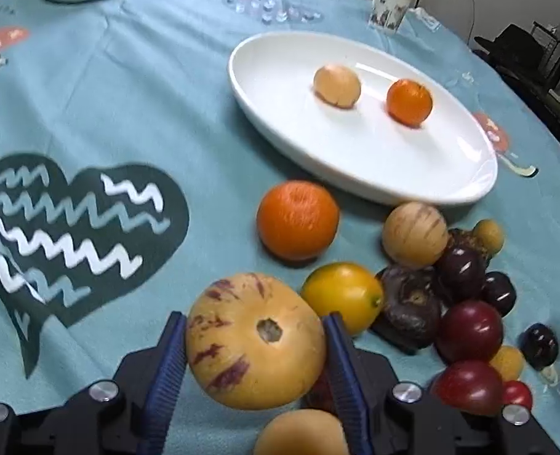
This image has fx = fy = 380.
distance from camera to the white oval plate near (x=439, y=178) = 31 centimetres.
distance from camera to the yellow citrus near (x=344, y=296) = 17 centimetres.
range to pixel (x=282, y=401) = 10 centimetres.
farther target (pixel (x=296, y=147), pixel (x=80, y=341)) = Pixel (x=296, y=147).
